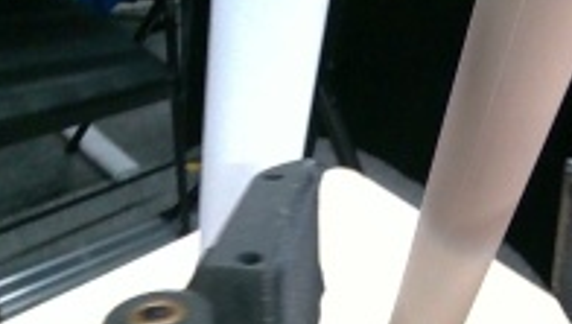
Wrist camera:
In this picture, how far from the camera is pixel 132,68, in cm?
123.7 centimetres
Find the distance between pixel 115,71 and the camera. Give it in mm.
1212 millimetres
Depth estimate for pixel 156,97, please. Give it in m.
1.268 metres
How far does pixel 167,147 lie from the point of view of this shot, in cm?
178.4 centimetres
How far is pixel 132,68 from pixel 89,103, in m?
0.116 metres
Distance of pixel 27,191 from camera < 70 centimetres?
Nope
